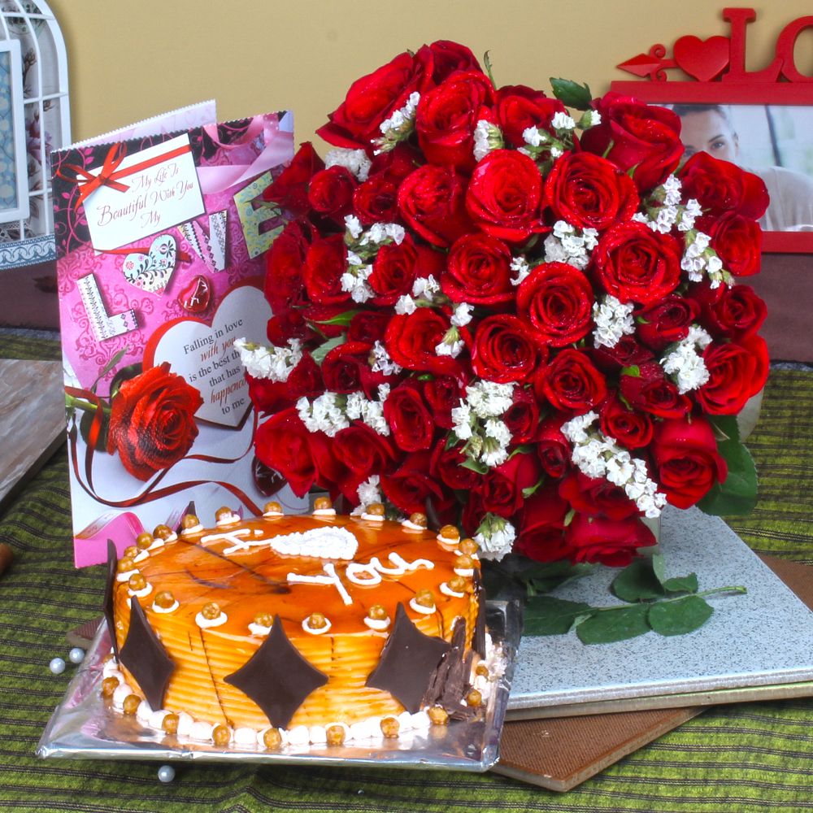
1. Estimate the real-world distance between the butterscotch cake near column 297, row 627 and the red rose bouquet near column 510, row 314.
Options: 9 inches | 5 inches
9 inches
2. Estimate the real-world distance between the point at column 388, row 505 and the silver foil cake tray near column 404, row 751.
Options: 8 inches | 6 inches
8 inches
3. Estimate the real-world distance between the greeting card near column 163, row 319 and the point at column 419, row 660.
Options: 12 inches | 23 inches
12 inches
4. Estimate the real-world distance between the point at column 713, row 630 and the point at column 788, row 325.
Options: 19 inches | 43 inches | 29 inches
19 inches
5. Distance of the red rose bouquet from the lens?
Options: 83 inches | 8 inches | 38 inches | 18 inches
38 inches
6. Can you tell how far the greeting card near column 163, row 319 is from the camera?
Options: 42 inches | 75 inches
42 inches
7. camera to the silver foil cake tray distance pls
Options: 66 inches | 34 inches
34 inches
